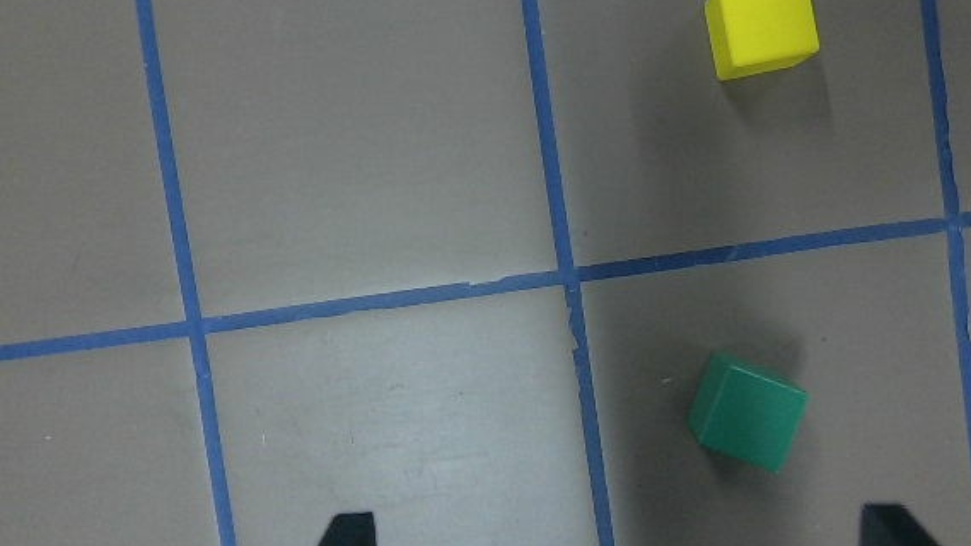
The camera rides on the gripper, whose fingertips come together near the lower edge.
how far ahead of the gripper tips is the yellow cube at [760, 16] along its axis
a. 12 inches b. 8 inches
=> a
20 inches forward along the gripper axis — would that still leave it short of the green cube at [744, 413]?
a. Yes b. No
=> b
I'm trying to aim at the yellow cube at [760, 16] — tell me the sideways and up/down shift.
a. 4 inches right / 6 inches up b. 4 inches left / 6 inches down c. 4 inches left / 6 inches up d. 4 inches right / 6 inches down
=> a
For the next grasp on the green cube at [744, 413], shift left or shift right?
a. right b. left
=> a
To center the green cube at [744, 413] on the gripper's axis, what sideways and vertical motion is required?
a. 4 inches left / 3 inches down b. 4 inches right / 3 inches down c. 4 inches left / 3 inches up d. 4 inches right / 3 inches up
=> b
